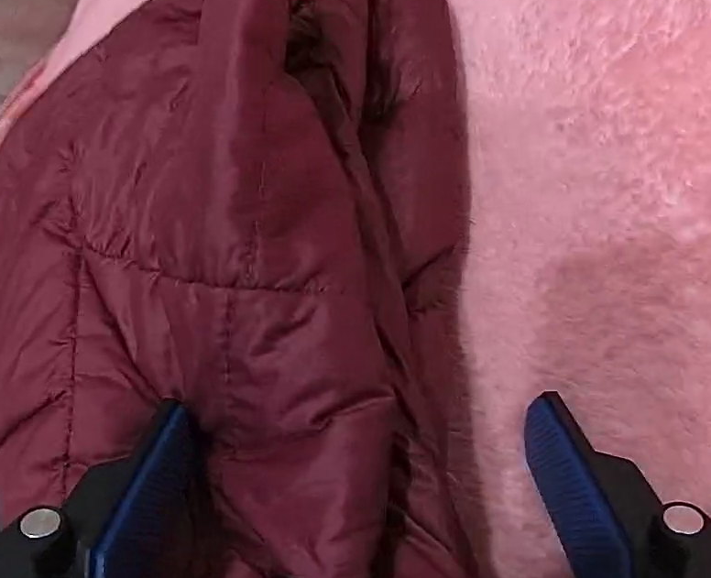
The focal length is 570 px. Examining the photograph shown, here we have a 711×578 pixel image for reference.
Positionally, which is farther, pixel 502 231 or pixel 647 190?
pixel 502 231

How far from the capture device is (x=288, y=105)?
11.3 cm

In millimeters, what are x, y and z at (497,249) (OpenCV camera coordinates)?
(34, -9, 132)

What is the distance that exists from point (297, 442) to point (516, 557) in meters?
0.05

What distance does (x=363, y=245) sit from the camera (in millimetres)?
122

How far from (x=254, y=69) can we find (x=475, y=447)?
0.09 m

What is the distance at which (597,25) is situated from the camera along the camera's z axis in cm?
13.2

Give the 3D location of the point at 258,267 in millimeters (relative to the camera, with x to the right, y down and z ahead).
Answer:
(-18, -4, 105)

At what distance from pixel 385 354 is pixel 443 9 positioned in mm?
113

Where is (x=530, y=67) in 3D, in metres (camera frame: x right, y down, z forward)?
(0.049, -0.061, 0.143)

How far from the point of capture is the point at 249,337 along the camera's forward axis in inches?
4.15

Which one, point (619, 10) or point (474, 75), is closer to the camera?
point (619, 10)

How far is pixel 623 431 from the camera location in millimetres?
98

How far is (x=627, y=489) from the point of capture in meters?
0.08

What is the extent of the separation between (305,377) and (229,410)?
0.060 feet

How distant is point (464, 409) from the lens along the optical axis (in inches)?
4.86

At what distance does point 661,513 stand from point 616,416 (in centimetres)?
3.2

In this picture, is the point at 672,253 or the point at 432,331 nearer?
the point at 672,253

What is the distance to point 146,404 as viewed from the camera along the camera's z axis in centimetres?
11.8

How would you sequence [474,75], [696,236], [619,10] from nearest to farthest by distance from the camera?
[696,236], [619,10], [474,75]

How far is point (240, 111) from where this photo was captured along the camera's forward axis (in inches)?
4.17

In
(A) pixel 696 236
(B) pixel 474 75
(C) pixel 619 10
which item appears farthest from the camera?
(B) pixel 474 75

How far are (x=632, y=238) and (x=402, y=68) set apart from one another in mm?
76
